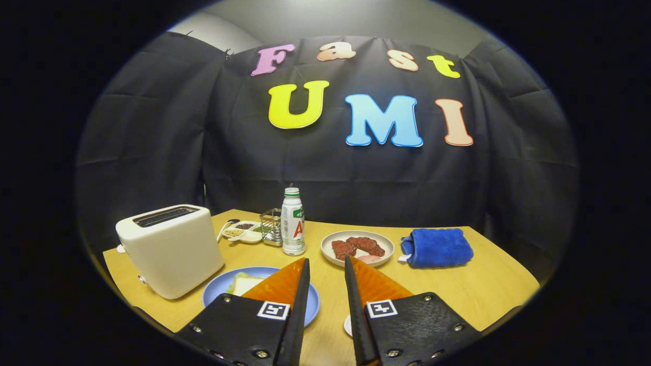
**Which sits in front relative to the camera, the round plate near <357, 248> or the point at <209, 263>?**
The point at <209, 263>

**How much distance separates the camera from the bread near <245, 284> (centimeters)?**
About 22.5 centimetres

**Find the distance between the bottle near <293, 223> and the camera. Give it in centimeters.**
About 39.4 centimetres

**Roughly how far is the bottle near <293, 223> from the small dish near <243, 232> in the actual scene (centimeters)?**
About 22.4 centimetres

**Which one is less deep in the scene, the folded cloth near <437, 248> or the small dish near <243, 232>?**
The folded cloth

**how far apart the folded cloth near <437, 248> and the round plate near <357, 248>
Give it in centimeters.**
About 21.9 centimetres

